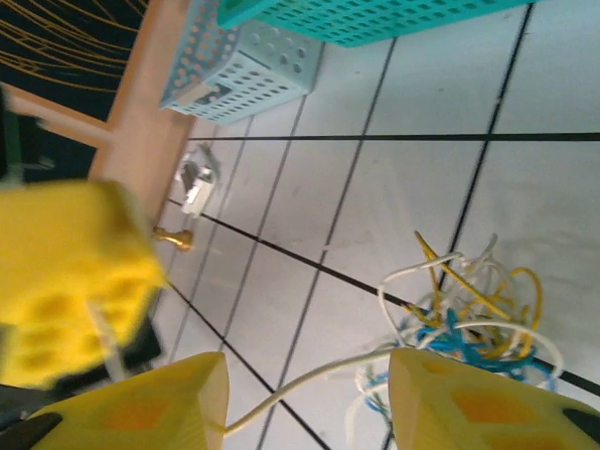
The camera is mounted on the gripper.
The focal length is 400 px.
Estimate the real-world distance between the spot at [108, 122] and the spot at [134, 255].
About 61.2 cm apart.
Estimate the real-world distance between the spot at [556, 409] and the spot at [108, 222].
About 9.8 cm apart.
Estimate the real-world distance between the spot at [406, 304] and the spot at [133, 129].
About 57.8 cm apart.
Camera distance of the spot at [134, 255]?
About 10.3 cm from the camera.
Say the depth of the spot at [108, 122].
I'd estimate 62.8 cm.
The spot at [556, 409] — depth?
I'd say 6.3 cm.
